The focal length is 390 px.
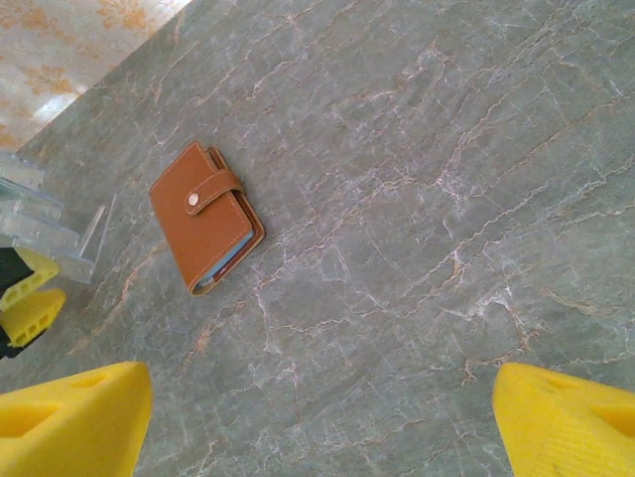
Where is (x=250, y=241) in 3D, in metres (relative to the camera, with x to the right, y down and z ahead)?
(-0.052, 0.005, 0.286)

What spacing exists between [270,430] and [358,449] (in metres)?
0.063

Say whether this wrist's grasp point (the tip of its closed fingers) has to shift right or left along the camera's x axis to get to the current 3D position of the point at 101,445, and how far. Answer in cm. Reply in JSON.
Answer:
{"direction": "left", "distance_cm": 4.3}

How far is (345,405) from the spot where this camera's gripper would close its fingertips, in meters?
0.150

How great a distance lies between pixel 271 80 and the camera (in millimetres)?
316

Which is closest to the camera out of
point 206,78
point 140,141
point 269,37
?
point 269,37

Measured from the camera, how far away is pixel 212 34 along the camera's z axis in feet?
1.217

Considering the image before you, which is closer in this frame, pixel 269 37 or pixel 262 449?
pixel 262 449

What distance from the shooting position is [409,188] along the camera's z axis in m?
0.236

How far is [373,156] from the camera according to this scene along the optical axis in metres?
0.253

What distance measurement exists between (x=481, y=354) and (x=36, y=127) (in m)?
0.613

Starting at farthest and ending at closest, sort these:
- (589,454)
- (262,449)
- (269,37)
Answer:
(269,37) > (262,449) > (589,454)

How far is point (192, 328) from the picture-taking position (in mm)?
303

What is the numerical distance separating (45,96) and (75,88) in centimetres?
4.2

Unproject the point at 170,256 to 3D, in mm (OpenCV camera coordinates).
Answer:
(-131, 19, 335)

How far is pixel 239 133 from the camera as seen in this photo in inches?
12.68

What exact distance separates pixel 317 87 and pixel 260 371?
20.8 cm

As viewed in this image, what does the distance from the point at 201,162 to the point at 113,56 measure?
0.252 m

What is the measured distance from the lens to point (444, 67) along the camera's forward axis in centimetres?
24.0

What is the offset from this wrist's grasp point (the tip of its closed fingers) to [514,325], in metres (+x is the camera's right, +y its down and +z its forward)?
(0.096, 0.010, 0.099)

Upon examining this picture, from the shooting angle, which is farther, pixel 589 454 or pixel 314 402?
pixel 314 402

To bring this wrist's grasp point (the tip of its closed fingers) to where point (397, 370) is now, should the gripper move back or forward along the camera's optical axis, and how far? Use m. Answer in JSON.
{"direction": "forward", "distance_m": 0.123}

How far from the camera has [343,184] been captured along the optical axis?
0.853ft

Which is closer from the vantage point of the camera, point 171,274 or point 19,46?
point 171,274

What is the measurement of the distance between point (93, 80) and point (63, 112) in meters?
0.071

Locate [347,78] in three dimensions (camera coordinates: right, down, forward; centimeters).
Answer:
(1.9, -11.3, 27.7)

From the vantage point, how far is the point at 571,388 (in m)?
0.076
